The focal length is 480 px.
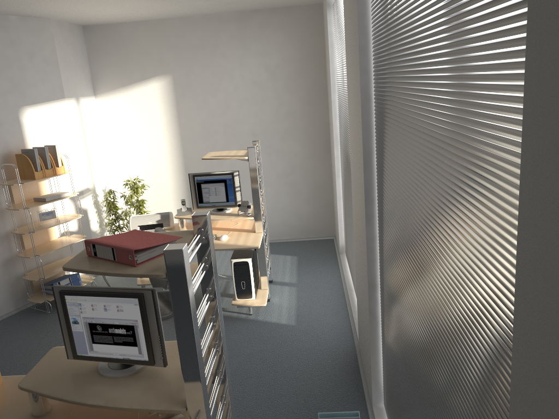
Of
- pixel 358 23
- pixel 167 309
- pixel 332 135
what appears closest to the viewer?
pixel 358 23

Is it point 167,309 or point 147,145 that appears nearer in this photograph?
point 167,309

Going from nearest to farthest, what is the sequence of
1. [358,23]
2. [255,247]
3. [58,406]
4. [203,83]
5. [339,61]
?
1. [58,406]
2. [358,23]
3. [255,247]
4. [339,61]
5. [203,83]

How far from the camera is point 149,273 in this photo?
1811mm

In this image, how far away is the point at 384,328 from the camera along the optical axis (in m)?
2.81

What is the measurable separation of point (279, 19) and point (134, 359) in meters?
4.84

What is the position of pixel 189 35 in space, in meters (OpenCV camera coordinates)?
(-1.12, -2.16, 6.02)

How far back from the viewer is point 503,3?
89 cm

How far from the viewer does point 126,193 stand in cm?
659

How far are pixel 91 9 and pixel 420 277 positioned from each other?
4.62 m

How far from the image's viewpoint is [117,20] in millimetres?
5810

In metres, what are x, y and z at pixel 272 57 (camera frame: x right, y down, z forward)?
(-0.09, -1.90, 6.04)

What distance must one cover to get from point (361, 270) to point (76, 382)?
6.07 ft

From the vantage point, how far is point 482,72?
103 cm

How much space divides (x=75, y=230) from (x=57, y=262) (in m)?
0.47

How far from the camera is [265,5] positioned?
566cm

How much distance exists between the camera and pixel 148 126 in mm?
6335

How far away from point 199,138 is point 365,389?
13.3 feet

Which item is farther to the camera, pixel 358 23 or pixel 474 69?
pixel 358 23

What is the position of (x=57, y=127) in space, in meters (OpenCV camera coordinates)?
(-2.49, -0.92, 5.43)

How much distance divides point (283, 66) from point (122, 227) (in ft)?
9.39

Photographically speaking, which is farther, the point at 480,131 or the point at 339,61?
the point at 339,61

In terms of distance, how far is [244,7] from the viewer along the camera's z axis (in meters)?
5.68
